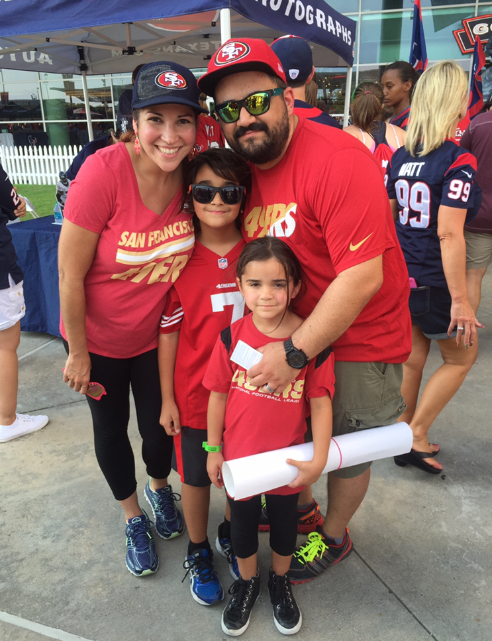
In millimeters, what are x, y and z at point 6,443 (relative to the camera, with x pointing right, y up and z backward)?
(-1539, -786, -3070)

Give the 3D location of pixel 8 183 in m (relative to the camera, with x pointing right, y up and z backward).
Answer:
(-1.49, 0.86, -3.00)

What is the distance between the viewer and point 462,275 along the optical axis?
7.95 feet

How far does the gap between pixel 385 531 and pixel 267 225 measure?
5.24 ft

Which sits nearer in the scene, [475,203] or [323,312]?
[323,312]

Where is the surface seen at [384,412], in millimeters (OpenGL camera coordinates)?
(540, -359, -1867)

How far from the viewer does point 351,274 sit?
4.90 feet

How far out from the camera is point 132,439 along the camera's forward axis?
3135 millimetres

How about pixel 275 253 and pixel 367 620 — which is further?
pixel 367 620

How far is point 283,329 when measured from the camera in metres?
1.65

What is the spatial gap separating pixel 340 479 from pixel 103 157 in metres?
1.55

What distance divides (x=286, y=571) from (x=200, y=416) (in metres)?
0.70

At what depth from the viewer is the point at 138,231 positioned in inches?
67.5

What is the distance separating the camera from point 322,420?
1659mm

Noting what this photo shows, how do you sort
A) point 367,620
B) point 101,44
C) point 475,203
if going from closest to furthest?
point 367,620, point 475,203, point 101,44

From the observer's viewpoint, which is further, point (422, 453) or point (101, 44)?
point (101, 44)

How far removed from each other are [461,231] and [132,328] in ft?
5.46

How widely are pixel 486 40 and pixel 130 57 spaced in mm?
7450

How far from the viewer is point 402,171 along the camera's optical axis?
2.54 meters

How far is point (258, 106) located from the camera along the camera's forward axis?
1.57 meters

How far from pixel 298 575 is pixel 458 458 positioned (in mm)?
1340

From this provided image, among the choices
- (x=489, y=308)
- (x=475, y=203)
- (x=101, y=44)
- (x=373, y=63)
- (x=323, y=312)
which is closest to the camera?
(x=323, y=312)

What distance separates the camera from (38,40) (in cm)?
564
